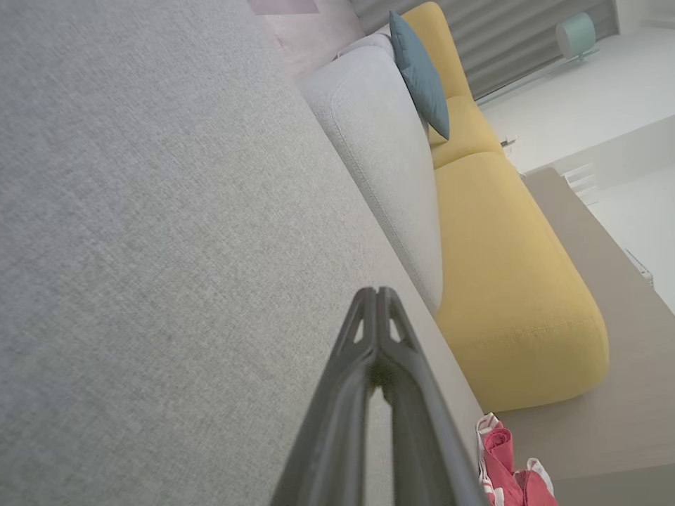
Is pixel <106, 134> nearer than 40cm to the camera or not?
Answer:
Yes.
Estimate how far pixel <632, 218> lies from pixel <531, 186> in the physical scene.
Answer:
Approximately 50cm.
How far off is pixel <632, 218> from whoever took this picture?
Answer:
Approximately 152cm.
